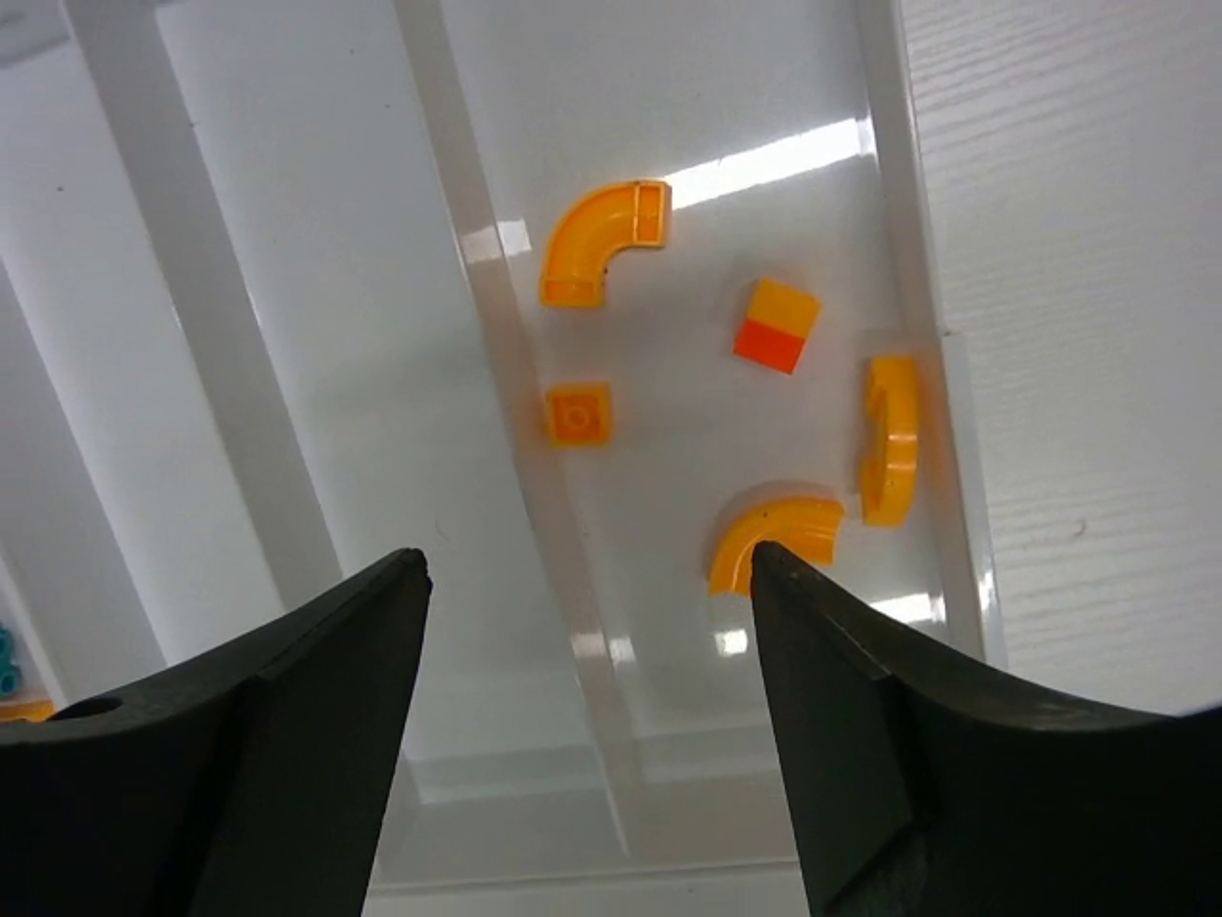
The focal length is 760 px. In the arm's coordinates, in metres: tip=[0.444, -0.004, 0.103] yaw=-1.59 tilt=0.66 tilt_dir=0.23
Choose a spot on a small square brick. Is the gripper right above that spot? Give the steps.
Small square brick: at (577, 413)
Where the gripper would land: (643, 473)
Error right in the picture ≈ -0.016 m
Error up in the picture ≈ 0.019 m
Picture right, in the arm's axes = (cos(yaw), sin(yaw)) = (cos(-1.59), sin(-1.59)) = (-0.019, -1.000)
Picture up, in the arm's axes = (-sin(yaw), cos(yaw)) = (1.000, -0.019)
Move = error right × picture right + error up × picture up = -0.016 × (-0.019, -1.000) + 0.019 × (1.000, -0.019) = (0.019, 0.016) m
New position = tip + move = (0.444, -0.004) + (0.019, 0.016) = (0.463, 0.012) m
Length of the move = √(0.019² + 0.016²) = 0.025 m
Lined up (within 0.02 m)? 0.025 ≥ 0.02, so no
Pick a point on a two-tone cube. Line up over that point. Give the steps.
Two-tone cube: at (778, 321)
Where the gripper would land: (643, 473)
Error right in the picture ≈ 0.036 m
Error up in the picture ≈ 0.044 m
Picture right, in the arm's axes = (cos(yaw), sin(yaw)) = (cos(-1.59), sin(-1.59)) = (-0.019, -1.000)
Picture up, in the arm's axes = (-sin(yaw), cos(yaw)) = (1.000, -0.019)
Move = error right × picture right + error up × picture up = 0.036 × (-0.019, -1.000) + 0.044 × (1.000, -0.019) = (0.043, -0.037) m
New position = tip + move = (0.444, -0.004) + (0.043, -0.037) = (0.487, -0.041) m
Length of the move = √(0.043² + (-0.037)²) = 0.057 m
Lined up to begin with (within 0.02 m)? 0.057 ≥ 0.02, so no
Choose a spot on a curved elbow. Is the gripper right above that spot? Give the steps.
Curved elbow: at (602, 237)
Where the gripper would land: (643, 473)
Error right in the picture ≈ -0.009 m
Error up in the picture ≈ 0.065 m
Picture right, in the arm's axes = (cos(yaw), sin(yaw)) = (cos(-1.59), sin(-1.59)) = (-0.019, -1.000)
Picture up, in the arm's axes = (-sin(yaw), cos(yaw)) = (1.000, -0.019)
Move = error right × picture right + error up × picture up = -0.009 × (-0.019, -1.000) + 0.065 × (1.000, -0.019) = (0.065, 0.008) m
New position = tip + move = (0.444, -0.004) + (0.065, 0.008) = (0.509, 0.004) m
Length of the move = √(0.065² + 0.008²) = 0.065 m
Lined up (within 0.02 m)? 0.065 ≥ 0.02, so no
